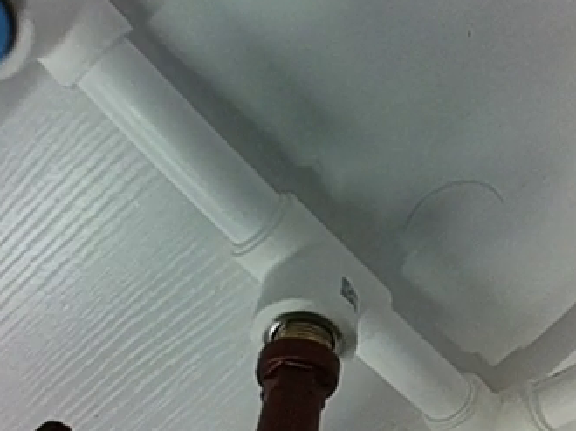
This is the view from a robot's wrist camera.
the spot at (519, 297) depth estimate: 10.9 inches
measured distance the spot at (545, 381) to the spot at (182, 246): 6.8 inches
the spot at (63, 77)-the spot at (545, 381) closer to camera: the spot at (63, 77)
the spot at (182, 246) observed depth: 9.9 inches
lens-to-spot at (269, 51) distance: 9.1 inches
the spot at (355, 194) depth estimate: 9.9 inches
measured depth of the spot at (500, 363): 11.3 inches
3D dist the spot at (63, 77) to the spot at (519, 297): 8.8 inches
